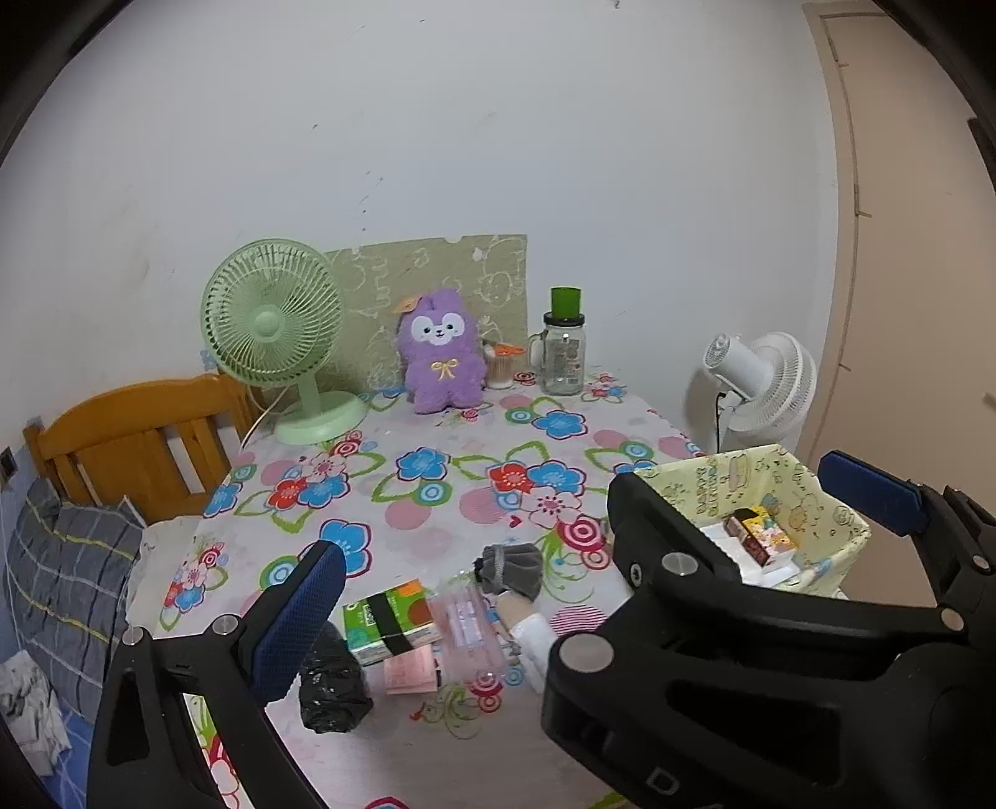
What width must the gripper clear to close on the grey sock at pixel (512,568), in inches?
2.2in

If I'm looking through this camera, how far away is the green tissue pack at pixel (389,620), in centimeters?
25.9cm

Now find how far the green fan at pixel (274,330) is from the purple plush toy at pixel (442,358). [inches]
10.8in

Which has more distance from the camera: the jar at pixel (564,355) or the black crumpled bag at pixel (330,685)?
The jar

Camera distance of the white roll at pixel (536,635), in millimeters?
261mm

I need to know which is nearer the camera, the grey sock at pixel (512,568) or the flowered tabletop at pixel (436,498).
The grey sock

